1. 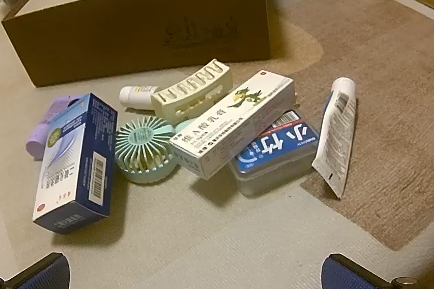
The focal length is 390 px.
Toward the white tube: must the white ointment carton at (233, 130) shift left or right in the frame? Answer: right
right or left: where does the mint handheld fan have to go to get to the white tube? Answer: right
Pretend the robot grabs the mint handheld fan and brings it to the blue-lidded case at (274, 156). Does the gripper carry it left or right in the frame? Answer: right
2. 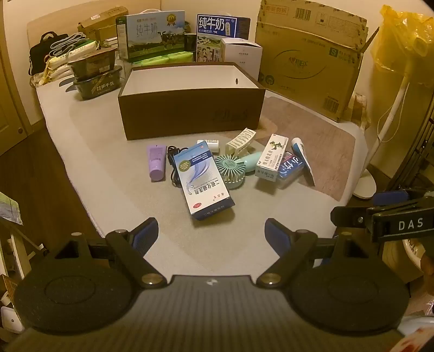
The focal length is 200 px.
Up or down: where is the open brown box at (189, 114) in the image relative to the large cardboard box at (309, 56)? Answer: down
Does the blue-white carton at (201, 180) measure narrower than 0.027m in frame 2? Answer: no
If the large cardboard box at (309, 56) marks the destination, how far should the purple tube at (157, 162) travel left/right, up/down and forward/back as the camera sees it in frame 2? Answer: 0.441m to the right, 0.378m up, 0.173m forward
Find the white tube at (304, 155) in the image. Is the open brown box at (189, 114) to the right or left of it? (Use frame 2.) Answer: left
